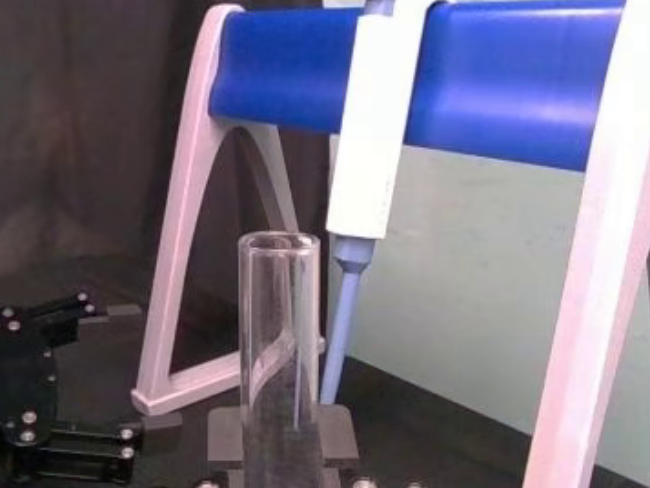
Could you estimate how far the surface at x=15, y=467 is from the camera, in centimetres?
30.1 cm
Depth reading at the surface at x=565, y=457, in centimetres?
29.7 cm
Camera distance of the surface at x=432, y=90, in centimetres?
34.5 cm
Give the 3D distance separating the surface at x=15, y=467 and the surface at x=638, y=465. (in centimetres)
67.7 cm
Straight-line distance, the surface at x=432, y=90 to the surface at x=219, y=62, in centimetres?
17.5 cm
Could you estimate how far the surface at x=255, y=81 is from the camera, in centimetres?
43.7 cm
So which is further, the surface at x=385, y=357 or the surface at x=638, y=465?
the surface at x=385, y=357
